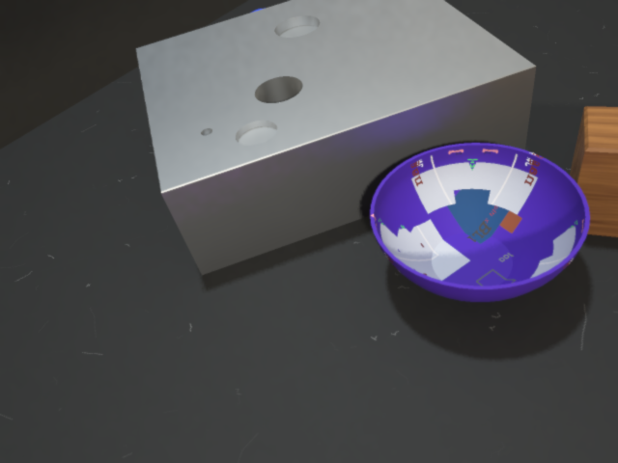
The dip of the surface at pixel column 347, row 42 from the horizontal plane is 0°.
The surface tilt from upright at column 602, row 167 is 0°.
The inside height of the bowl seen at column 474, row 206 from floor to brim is 1.5 inches.
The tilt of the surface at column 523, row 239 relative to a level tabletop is 43°.
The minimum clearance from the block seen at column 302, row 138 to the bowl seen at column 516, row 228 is 0.4 inches.
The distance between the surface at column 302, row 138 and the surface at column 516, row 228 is 4.6 inches.
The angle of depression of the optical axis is 45°.
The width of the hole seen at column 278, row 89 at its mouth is 1.1 inches.
